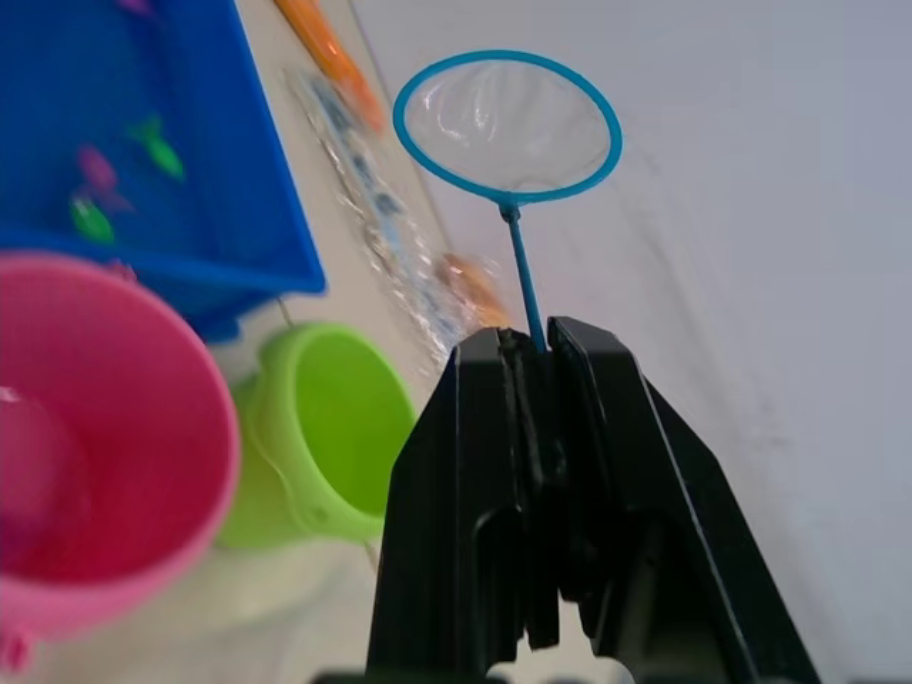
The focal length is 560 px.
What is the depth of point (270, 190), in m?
0.304
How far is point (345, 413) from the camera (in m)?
0.285
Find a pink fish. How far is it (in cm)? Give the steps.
Position in the image: (100, 177)
Opposite edges: (83, 147), (113, 210)
Span in pixels = sqrt((113 - 83)^2 + (210 - 147)^2) = 70 px
True span: about 3.7 cm
Depth = focal length * true span / span in pixels = 560 * 3.7 / 70 = 29.6 cm
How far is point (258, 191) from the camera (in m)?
0.309
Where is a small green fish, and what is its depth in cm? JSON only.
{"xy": [147, 134], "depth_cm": 33.0}
